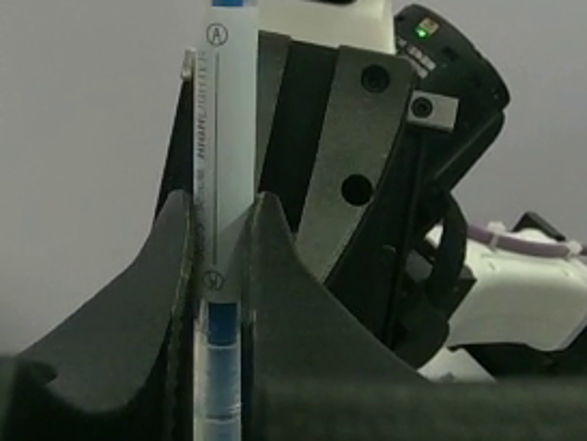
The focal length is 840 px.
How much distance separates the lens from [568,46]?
71.3cm

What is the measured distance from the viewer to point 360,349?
85mm

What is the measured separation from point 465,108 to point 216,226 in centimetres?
19.5

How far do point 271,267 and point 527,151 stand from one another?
2.173 ft

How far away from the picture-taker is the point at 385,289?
0.24m

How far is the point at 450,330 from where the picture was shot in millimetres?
407

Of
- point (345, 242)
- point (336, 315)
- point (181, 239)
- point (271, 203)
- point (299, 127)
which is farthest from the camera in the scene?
point (299, 127)

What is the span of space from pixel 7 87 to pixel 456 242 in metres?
0.53

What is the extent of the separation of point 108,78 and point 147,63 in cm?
3.9

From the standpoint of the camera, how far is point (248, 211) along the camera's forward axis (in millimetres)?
135

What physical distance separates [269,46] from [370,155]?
0.04 metres

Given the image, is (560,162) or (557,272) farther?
(560,162)

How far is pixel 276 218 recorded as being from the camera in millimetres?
133

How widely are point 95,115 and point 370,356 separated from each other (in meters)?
0.71

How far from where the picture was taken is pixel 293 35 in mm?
241

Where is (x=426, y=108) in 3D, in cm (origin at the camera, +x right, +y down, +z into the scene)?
(3.8, -3.2, 23.9)

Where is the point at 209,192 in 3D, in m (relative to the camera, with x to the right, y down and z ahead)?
(-0.014, -0.005, 0.139)

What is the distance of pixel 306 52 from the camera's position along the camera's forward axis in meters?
0.23

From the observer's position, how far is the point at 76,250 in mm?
789

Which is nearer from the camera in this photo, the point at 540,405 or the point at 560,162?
the point at 540,405

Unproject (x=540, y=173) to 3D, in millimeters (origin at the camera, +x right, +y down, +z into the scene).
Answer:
(217, -43, 742)

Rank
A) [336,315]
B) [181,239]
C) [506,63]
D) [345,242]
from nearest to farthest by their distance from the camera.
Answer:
[336,315]
[181,239]
[345,242]
[506,63]

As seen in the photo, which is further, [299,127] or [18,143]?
[18,143]
